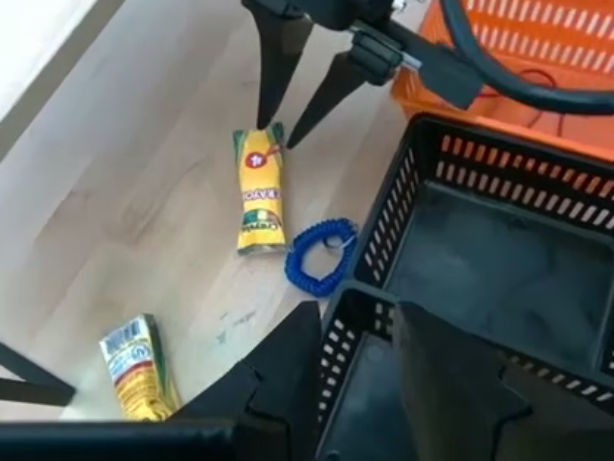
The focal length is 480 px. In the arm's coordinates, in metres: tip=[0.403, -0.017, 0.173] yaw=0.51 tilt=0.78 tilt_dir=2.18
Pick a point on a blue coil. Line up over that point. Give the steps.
Blue coil: at (340, 229)
Going straight down, the gripper lands at: (359, 397)
Offset right in the picture ≈ -0.008 m
Offset up in the picture ≈ 0.103 m
Picture right, in the arm's axes = (cos(yaw), sin(yaw)) = (cos(0.51), sin(0.51)) = (0.873, 0.488)
Picture up, in the arm's axes = (-sin(yaw), cos(yaw)) = (-0.488, 0.873)
Move = offset right * picture right + offset up * picture up = -0.008 * (0.873, 0.488) + 0.103 * (-0.488, 0.873) = (-0.057, 0.086) m
Goal = tip + move = (0.403, -0.017) + (-0.057, 0.086) = (0.346, 0.069) m
Length of the move = sqrt((-0.057)^2 + 0.086^2) = 0.103 m
Lined up already (within 0.02 m)? 0.103 >= 0.02, so no
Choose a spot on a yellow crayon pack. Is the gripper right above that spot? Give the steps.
Yellow crayon pack: at (258, 143)
Going straight down, the gripper lands at: (359, 397)
Offset right in the picture ≈ -0.061 m
Offset up in the picture ≈ 0.163 m
Picture right, in the arm's axes = (cos(yaw), sin(yaw)) = (cos(0.51), sin(0.51)) = (0.873, 0.488)
Picture up, in the arm's axes = (-sin(yaw), cos(yaw)) = (-0.488, 0.873)
Move = offset right * picture right + offset up * picture up = -0.061 * (0.873, 0.488) + 0.163 * (-0.488, 0.873) = (-0.133, 0.113) m
Goal = tip + move = (0.403, -0.017) + (-0.133, 0.113) = (0.270, 0.096) m
Length of the move = sqrt((-0.133)^2 + 0.113^2) = 0.175 m
Lined up (within 0.02 m)? 0.175 >= 0.02, so no
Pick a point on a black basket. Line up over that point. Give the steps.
Black basket: at (533, 239)
Going straight down, the gripper lands at: (359, 397)
Offset right in the picture ≈ 0.110 m
Offset up in the picture ≈ 0.090 m
Picture right, in the arm's axes = (cos(yaw), sin(yaw)) = (cos(0.51), sin(0.51)) = (0.873, 0.488)
Picture up, in the arm's axes = (-sin(yaw), cos(yaw)) = (-0.488, 0.873)
Move = offset right * picture right + offset up * picture up = 0.110 * (0.873, 0.488) + 0.090 * (-0.488, 0.873) = (0.052, 0.132) m
Goal = tip + move = (0.403, -0.017) + (0.052, 0.132) = (0.455, 0.115) m
Length of the move = sqrt(0.052^2 + 0.132^2) = 0.142 m
Lined up already (within 0.02 m)? 0.142 >= 0.02, so no
